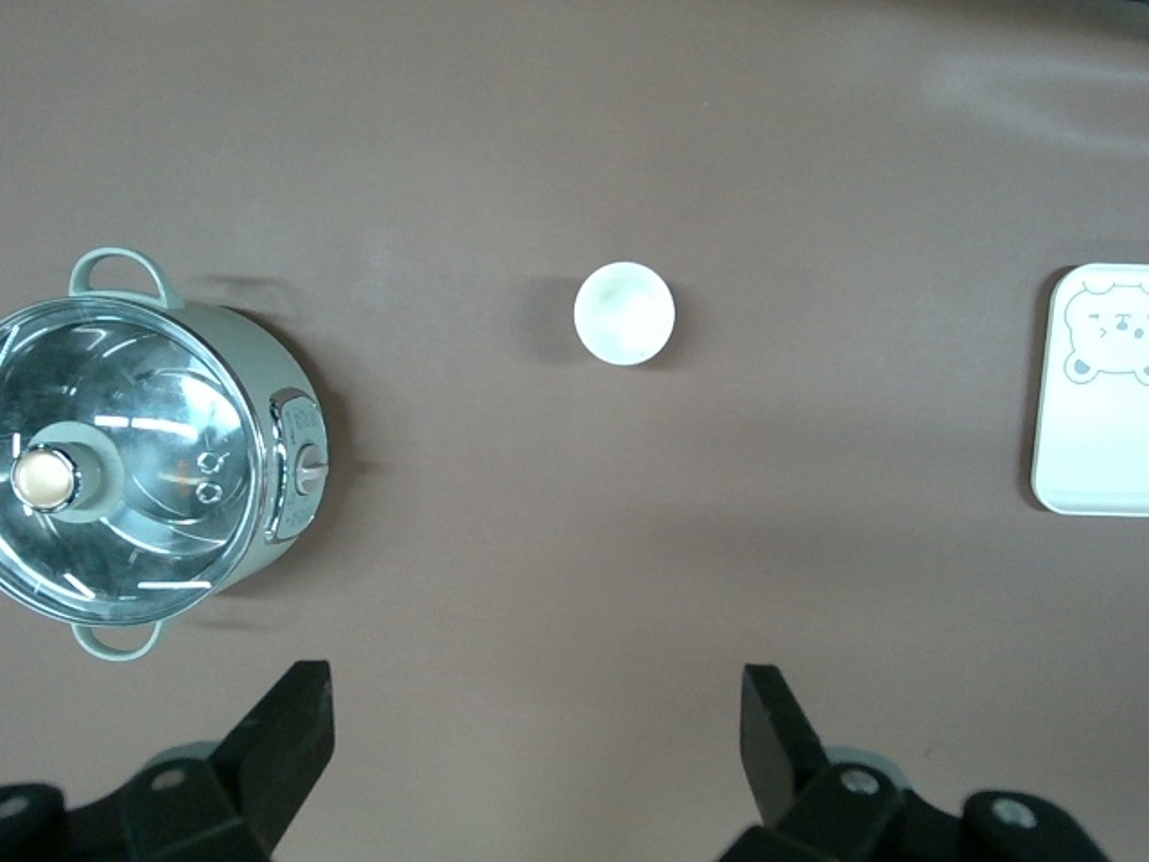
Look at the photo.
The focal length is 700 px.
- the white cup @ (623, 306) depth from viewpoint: 55.5 centimetres.
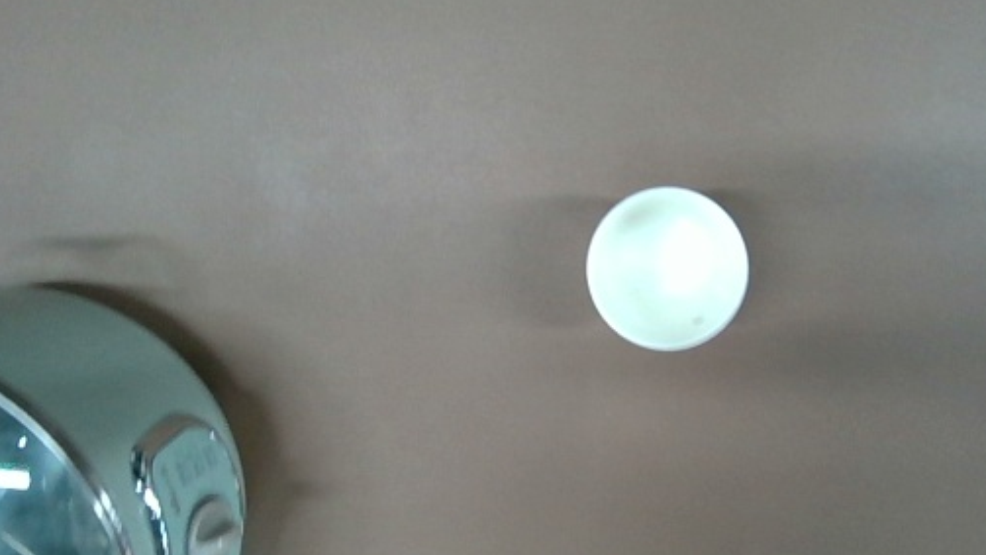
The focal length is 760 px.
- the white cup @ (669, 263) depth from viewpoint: 38.4 centimetres.
